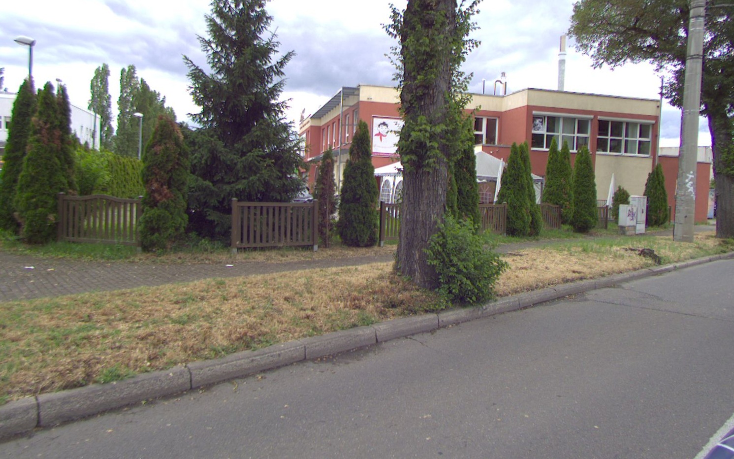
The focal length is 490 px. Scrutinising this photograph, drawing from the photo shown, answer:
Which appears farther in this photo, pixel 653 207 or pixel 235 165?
pixel 653 207

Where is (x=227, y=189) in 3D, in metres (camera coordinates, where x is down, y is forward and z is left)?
(-0.83, 10.48, 3.06)

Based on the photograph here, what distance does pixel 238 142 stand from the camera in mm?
10977

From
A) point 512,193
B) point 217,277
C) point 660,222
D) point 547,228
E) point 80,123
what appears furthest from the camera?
point 80,123

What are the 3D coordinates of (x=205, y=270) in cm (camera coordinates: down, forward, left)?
(67, 827, 277)

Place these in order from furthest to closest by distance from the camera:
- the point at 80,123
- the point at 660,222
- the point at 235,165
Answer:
the point at 80,123
the point at 660,222
the point at 235,165

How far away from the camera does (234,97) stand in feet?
36.7

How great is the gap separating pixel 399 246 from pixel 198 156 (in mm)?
5765

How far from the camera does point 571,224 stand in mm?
20843

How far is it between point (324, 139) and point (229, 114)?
26.8 m

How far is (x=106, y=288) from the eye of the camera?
256 inches

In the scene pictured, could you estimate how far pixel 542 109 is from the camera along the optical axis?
2672cm

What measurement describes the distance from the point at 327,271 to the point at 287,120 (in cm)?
666

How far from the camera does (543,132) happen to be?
32356 millimetres

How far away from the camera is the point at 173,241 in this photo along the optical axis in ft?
35.1

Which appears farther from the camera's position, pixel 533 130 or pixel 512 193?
pixel 533 130

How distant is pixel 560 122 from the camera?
2758 centimetres

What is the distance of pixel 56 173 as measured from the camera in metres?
9.76

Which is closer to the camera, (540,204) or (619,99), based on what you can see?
(540,204)

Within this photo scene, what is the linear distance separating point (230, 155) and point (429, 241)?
19.0 feet

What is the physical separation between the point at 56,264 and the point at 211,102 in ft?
16.1

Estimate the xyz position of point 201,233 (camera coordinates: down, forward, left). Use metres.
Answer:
(0.09, 11.23, 3.87)

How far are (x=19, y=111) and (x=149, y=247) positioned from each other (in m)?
4.26
